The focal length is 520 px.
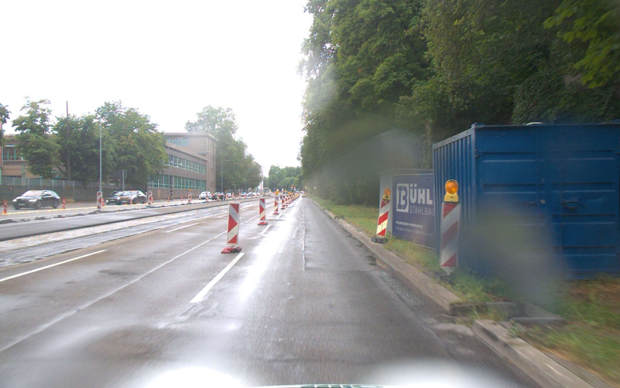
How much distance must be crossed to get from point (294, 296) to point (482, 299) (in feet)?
8.77

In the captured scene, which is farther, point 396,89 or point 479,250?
point 396,89

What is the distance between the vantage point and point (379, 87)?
87.1 feet

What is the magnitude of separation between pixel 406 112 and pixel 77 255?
1551 cm

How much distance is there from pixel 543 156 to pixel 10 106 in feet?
140

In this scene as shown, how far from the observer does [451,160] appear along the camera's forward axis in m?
9.76

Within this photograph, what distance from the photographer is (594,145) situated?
8.23 m

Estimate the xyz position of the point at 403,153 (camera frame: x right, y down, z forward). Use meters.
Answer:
(3.94, -1.60, 23.35)

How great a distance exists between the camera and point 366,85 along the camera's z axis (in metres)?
27.4

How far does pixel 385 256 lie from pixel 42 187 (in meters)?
50.4

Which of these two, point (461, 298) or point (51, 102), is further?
point (51, 102)

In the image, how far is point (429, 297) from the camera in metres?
8.19

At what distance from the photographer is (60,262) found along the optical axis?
10877 millimetres

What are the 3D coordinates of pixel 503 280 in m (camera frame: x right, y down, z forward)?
(2.80, 1.26, 7.77)

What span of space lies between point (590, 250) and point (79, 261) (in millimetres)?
9818

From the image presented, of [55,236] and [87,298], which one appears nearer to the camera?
[87,298]

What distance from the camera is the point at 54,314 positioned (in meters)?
6.59

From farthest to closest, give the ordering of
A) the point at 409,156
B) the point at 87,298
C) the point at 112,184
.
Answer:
the point at 112,184 → the point at 409,156 → the point at 87,298

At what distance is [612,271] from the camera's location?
820cm

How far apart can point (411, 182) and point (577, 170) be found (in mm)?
6330

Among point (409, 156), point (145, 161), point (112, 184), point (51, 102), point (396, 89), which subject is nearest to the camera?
point (409, 156)

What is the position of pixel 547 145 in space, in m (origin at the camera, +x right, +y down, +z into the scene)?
(3.68, -0.68, 8.23)

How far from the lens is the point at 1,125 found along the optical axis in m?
41.5
